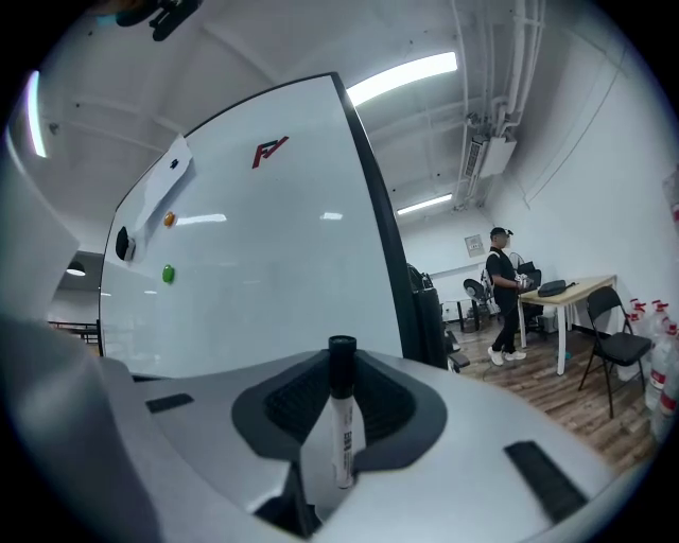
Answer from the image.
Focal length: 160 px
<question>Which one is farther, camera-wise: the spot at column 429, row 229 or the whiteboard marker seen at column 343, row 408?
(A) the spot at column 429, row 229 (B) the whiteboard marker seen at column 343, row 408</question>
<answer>A</answer>
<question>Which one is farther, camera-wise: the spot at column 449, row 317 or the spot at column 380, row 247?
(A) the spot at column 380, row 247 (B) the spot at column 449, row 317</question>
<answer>B</answer>
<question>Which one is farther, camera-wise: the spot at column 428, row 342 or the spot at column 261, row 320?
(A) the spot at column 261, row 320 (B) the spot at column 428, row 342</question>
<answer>A</answer>
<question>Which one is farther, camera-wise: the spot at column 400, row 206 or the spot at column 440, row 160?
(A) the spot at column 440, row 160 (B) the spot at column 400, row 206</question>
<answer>B</answer>
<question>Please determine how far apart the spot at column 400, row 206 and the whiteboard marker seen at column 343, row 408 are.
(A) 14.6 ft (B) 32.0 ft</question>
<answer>A</answer>
